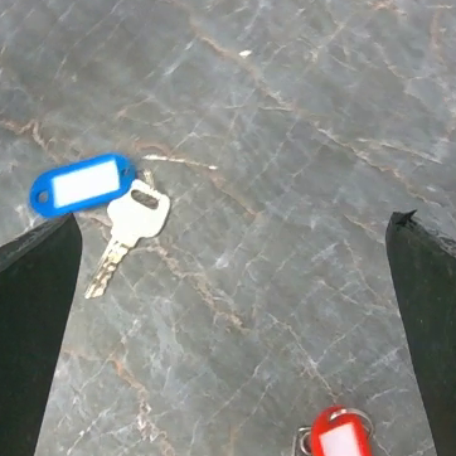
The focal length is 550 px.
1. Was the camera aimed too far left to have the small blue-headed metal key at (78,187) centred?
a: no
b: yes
a
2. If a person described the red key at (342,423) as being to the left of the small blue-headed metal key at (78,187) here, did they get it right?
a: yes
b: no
b
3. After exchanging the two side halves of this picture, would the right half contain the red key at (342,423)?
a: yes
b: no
b
